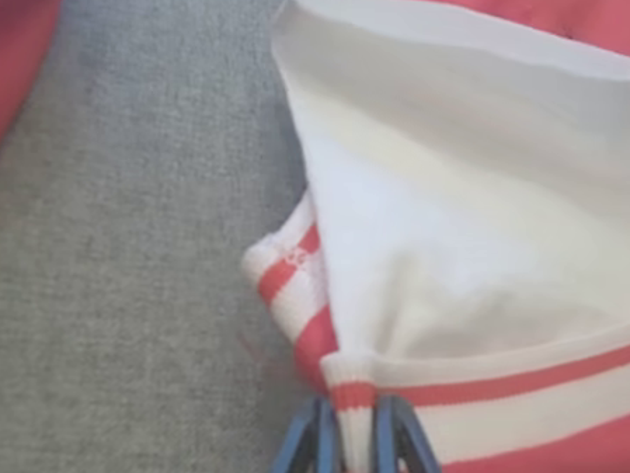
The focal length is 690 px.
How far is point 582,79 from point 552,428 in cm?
8.0

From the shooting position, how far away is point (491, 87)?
15.4 centimetres

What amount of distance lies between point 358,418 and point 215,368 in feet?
0.125

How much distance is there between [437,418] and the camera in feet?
0.363

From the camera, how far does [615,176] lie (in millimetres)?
161

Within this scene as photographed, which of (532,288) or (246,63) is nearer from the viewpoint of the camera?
(532,288)

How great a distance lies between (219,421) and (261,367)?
1.4cm

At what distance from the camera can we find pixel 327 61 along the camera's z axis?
6.07 inches

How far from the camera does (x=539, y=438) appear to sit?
119 mm

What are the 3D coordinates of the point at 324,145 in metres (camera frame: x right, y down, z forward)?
(0.002, -0.018, 0.142)

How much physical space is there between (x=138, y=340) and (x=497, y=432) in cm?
6.6

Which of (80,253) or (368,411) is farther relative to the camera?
(80,253)

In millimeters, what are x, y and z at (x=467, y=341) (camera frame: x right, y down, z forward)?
(27, 18, 118)

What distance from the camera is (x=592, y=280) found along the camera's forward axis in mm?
142

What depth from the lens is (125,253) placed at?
0.135m

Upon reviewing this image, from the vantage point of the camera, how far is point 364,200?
0.132 meters

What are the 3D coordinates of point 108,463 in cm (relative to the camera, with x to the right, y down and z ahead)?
(-3.4, 3.7, 10.9)

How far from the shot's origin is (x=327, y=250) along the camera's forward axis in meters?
0.118

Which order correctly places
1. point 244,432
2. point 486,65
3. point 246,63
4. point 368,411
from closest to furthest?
1. point 368,411
2. point 244,432
3. point 486,65
4. point 246,63

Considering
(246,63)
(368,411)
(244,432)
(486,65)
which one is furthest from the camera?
(246,63)

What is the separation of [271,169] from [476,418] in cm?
7.6

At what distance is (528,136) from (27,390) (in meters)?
0.115

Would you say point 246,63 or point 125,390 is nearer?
point 125,390
